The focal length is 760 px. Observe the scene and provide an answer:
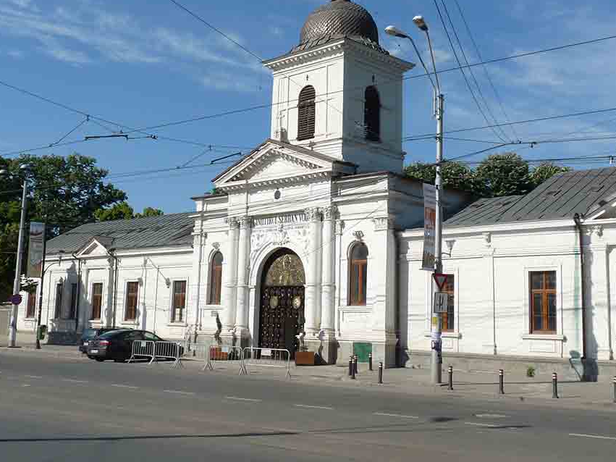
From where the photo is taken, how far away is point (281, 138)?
123ft

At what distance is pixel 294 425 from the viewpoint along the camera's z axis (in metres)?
14.1

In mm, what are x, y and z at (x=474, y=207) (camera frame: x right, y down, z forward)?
(7188, -1016, 32552)

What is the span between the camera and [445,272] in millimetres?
30468

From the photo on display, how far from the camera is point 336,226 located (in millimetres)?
33397

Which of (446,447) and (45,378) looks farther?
(45,378)

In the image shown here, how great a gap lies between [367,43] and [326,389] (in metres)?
18.9

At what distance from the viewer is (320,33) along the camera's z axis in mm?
36804

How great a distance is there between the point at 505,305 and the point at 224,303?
14719mm

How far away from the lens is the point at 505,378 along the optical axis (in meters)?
27.0

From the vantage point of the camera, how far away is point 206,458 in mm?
10333

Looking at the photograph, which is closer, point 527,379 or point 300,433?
point 300,433

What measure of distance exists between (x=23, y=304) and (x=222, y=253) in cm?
2179

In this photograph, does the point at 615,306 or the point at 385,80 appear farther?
the point at 385,80

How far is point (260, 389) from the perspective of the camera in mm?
21898

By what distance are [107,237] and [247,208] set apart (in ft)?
52.8

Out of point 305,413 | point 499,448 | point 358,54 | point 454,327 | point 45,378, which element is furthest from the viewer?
point 358,54

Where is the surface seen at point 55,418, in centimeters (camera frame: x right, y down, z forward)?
(-457, 340, 1415)

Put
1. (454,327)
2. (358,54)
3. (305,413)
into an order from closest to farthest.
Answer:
(305,413) < (454,327) < (358,54)

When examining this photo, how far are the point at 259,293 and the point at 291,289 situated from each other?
198 centimetres

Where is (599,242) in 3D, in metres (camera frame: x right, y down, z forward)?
(10.26, 0.42, 26.39)

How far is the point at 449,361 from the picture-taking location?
2967 centimetres

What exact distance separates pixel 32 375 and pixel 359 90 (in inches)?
766
